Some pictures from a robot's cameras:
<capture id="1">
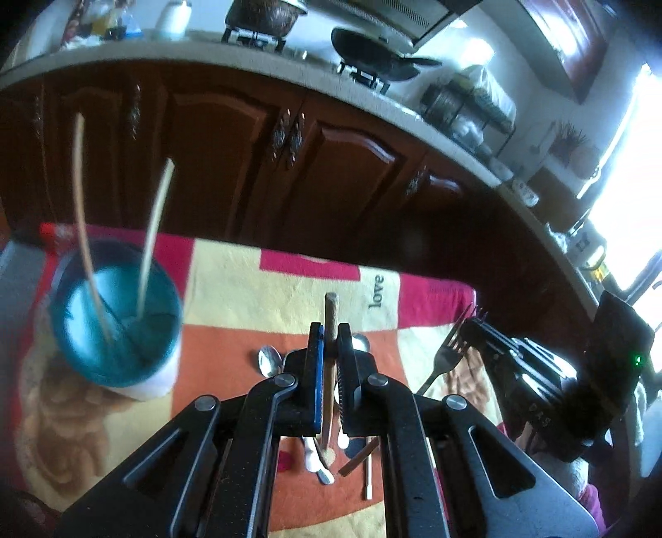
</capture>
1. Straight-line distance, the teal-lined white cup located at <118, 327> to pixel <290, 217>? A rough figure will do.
658 mm
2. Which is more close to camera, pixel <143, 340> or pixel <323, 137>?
pixel <143, 340>
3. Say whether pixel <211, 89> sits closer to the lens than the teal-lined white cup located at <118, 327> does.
no
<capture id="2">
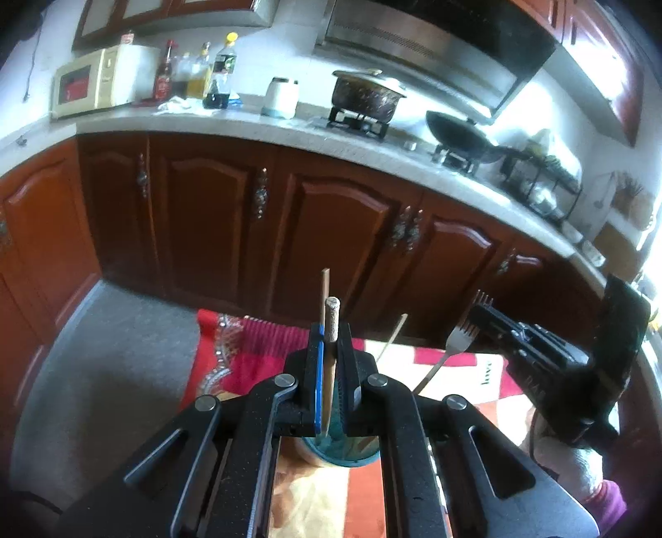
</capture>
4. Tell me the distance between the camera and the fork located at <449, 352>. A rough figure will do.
207 mm
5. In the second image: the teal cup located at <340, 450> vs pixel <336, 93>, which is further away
pixel <336, 93>
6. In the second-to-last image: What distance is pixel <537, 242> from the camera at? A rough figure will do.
645 mm
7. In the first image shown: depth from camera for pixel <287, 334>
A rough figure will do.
342 mm
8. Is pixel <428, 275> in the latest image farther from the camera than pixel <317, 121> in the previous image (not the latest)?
yes
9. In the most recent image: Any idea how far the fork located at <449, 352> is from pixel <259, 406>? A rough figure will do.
199 mm
